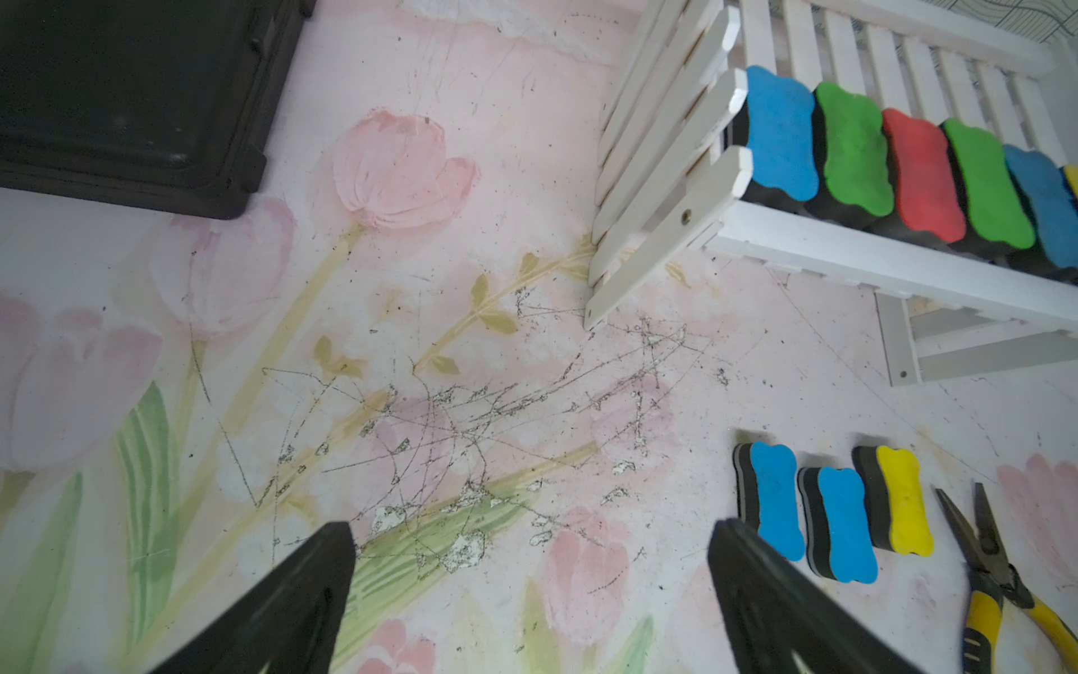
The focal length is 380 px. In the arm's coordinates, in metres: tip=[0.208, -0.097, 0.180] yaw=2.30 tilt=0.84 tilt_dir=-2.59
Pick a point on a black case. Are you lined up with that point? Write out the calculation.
Black case: at (140, 87)
Going straight down, the gripper lands at: (483, 501)
Error right in the image ≈ -0.210 m
Error up in the image ≈ 0.209 m
Image right, in the arm's axes = (cos(yaw), sin(yaw)) = (cos(2.30), sin(2.30)) = (-0.666, 0.746)
Image up, in the arm's axes = (-sin(yaw), cos(yaw)) = (-0.746, -0.666)
Move = error right × image right + error up × image up = -0.210 × (-0.666, 0.746) + 0.209 × (-0.746, -0.666) = (-0.016, -0.296) m
New position = tip + move = (0.208, -0.097) + (-0.016, -0.296) = (0.192, -0.393) m
Distance to move = √((-0.016)² + (-0.296)²) = 0.296 m
Lined up (within 0.02 m)? 0.296 ≥ 0.02, so no
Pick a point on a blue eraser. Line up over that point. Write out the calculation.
Blue eraser: at (765, 464)
Going straight down, the gripper lands at: (483, 501)
Error right in the image ≈ 0.199 m
Error up in the image ≈ 0.022 m
Image right, in the arm's axes = (cos(yaw), sin(yaw)) = (cos(2.30), sin(2.30)) = (-0.666, 0.746)
Image up, in the arm's axes = (-sin(yaw), cos(yaw)) = (-0.746, -0.666)
Move = error right × image right + error up × image up = 0.199 × (-0.666, 0.746) + 0.022 × (-0.746, -0.666) = (-0.149, 0.134) m
New position = tip + move = (0.208, -0.097) + (-0.149, 0.134) = (0.059, 0.037) m
Distance to move = √((-0.149)² + 0.134²) = 0.200 m
Lined up before the move (within 0.02 m)? 0.200 ≥ 0.02, so no
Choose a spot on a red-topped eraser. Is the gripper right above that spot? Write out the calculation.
Red-topped eraser: at (926, 195)
Going straight down, the gripper lands at: (483, 501)
Error right in the image ≈ 0.194 m
Error up in the image ≈ 0.133 m
Image right, in the arm's axes = (cos(yaw), sin(yaw)) = (cos(2.30), sin(2.30)) = (-0.666, 0.746)
Image up, in the arm's axes = (-sin(yaw), cos(yaw)) = (-0.746, -0.666)
Move = error right × image right + error up × image up = 0.194 × (-0.666, 0.746) + 0.133 × (-0.746, -0.666) = (-0.228, 0.056) m
New position = tip + move = (0.208, -0.097) + (-0.228, 0.056) = (-0.020, -0.041) m
Distance to move = √((-0.228)² + 0.056²) = 0.235 m
Lined up (within 0.02 m)? 0.235 ≥ 0.02, so no
